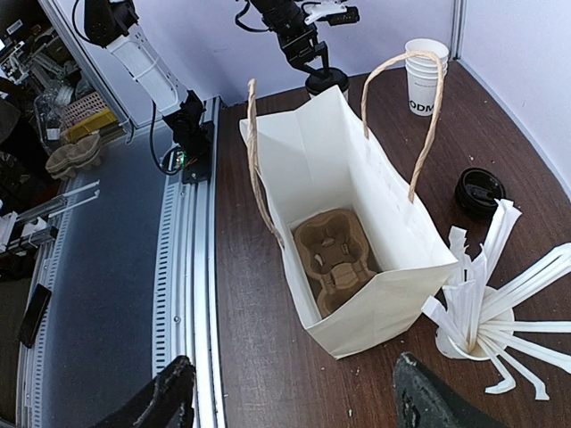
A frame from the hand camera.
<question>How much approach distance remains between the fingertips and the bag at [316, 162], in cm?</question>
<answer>28.4</answer>
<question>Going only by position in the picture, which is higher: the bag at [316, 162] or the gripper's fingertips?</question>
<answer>the bag at [316, 162]</answer>
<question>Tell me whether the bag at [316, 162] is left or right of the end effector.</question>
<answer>right</answer>
